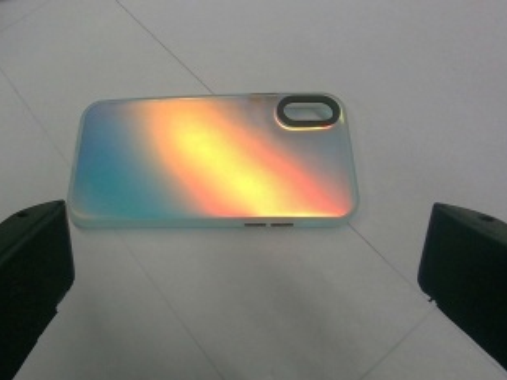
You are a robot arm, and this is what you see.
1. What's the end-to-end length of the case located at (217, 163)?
Along its longest axis, the case located at (217, 163) measures 14.6 cm.
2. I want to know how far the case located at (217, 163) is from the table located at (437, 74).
Measured in 3D, the distance from the case located at (217, 163) to the table located at (437, 74) is 13.8 cm.
